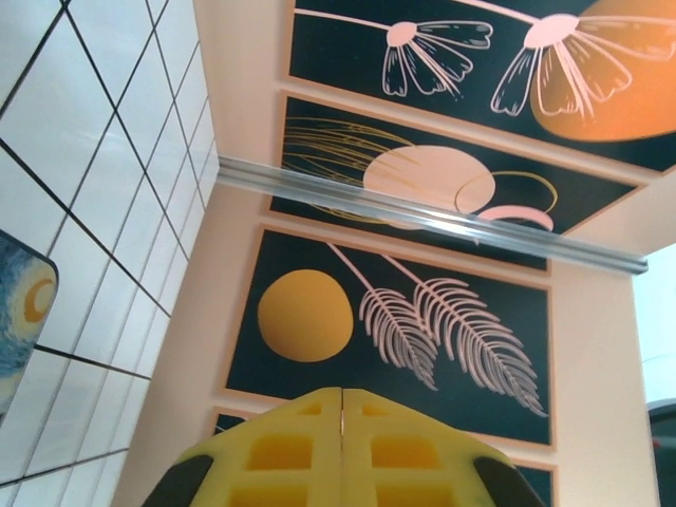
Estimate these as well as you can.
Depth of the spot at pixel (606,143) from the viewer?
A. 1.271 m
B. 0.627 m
B
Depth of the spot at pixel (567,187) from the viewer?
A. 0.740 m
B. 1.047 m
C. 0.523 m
A
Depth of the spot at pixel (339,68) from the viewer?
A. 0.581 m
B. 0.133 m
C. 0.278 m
A
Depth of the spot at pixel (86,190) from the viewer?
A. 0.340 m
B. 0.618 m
A
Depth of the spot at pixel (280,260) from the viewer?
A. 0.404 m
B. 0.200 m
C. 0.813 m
C
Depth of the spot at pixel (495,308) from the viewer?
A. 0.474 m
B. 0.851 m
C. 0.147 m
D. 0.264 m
B
